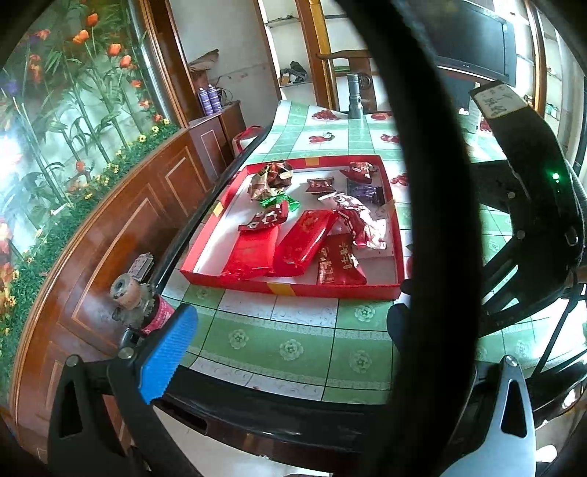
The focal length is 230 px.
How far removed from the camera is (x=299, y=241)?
0.257 m

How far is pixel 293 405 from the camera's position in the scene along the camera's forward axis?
0.506 feet

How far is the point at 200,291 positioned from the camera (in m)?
0.271

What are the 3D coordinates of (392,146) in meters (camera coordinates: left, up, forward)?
(-0.232, 0.220, 0.451)

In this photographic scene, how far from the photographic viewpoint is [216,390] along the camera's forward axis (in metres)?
0.172

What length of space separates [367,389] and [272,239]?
19.7cm

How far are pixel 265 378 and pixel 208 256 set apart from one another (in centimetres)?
18.7

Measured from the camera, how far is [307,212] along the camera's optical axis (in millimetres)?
297

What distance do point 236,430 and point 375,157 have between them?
0.429 metres

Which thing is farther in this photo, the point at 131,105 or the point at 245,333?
the point at 131,105

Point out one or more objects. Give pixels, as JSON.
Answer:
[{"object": "thick black cable", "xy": [436, 205]}]

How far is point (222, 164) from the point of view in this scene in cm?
150.7

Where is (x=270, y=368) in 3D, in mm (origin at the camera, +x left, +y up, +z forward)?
(19, -120, 190)

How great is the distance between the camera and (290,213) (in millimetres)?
329

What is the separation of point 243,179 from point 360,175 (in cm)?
22.0

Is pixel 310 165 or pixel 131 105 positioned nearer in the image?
pixel 310 165

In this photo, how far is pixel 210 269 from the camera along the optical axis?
0.940 feet

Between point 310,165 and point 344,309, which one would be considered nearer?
point 344,309
